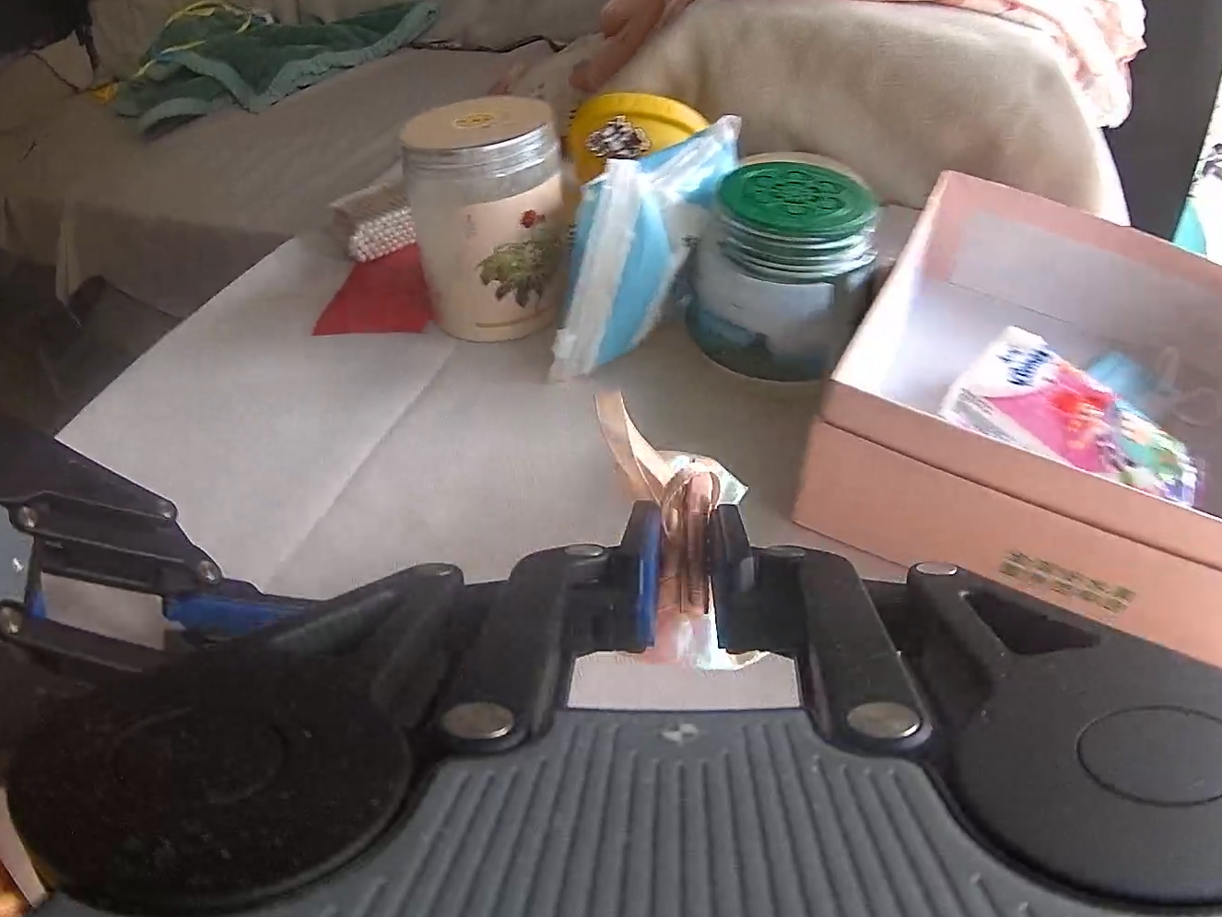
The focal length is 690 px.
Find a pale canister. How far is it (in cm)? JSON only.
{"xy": [487, 233], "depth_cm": 28.6}
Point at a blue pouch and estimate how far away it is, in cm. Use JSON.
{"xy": [632, 261], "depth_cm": 27.0}
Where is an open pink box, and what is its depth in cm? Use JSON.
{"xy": [1069, 527], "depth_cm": 17.9}
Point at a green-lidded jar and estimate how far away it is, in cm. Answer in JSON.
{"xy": [787, 280], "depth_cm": 25.5}
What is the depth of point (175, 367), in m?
0.31
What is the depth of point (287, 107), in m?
0.85
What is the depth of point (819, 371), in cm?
27.3
